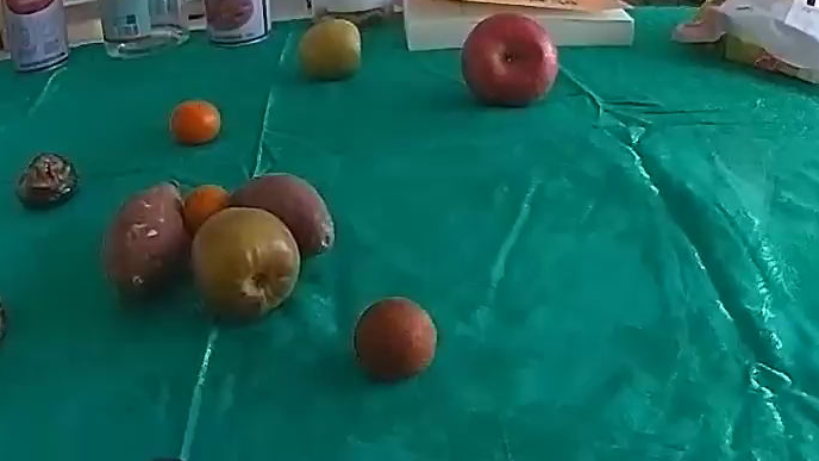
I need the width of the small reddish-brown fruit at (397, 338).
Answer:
Probably around 3.2cm.
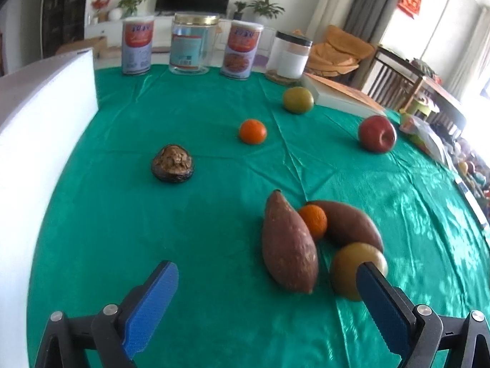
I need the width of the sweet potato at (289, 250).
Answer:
Probably around 3.8cm.
